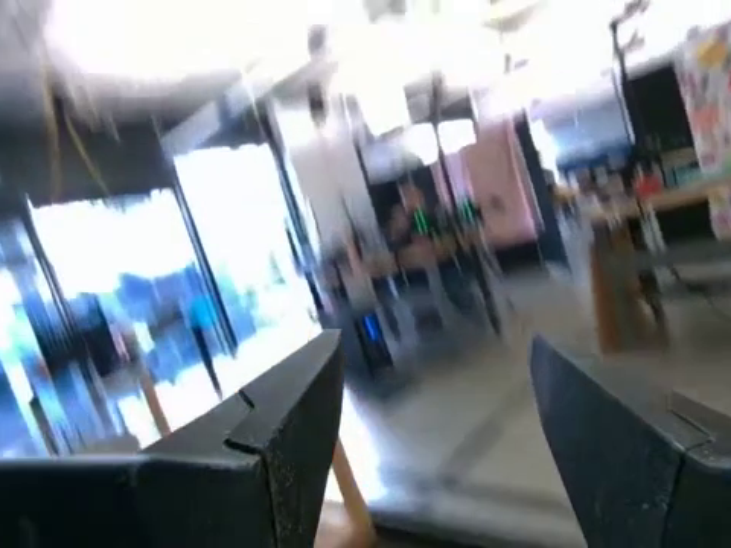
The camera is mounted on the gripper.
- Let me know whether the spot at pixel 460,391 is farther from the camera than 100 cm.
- yes
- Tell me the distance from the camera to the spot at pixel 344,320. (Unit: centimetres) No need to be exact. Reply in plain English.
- 381 cm or so.
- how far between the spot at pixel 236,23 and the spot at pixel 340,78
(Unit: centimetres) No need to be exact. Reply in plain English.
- My estimate is 78 cm.
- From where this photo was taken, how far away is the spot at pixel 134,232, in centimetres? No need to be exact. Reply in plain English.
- Close to 373 cm.
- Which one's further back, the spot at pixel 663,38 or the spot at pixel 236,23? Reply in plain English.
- The spot at pixel 236,23 is further away.
